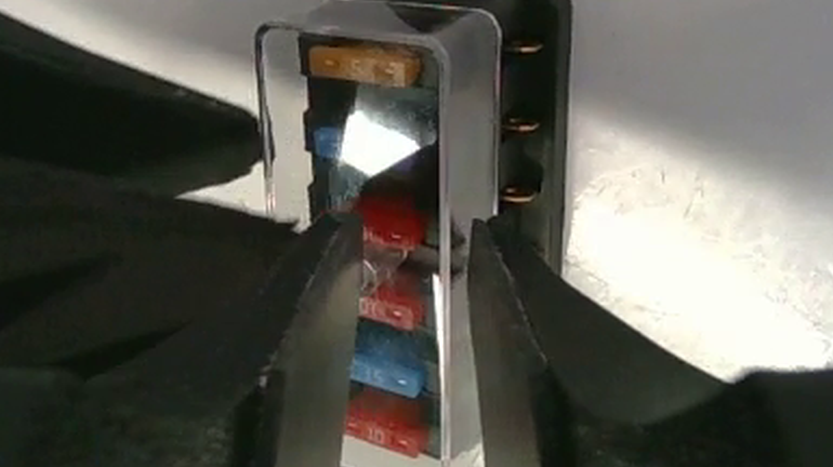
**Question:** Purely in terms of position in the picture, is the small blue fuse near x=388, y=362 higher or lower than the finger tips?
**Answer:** Lower

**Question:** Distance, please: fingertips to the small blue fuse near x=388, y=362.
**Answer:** 0.031 meters

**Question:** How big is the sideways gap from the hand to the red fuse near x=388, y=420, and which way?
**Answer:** Left: 0.003 meters

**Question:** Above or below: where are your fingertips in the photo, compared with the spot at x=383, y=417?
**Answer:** Above

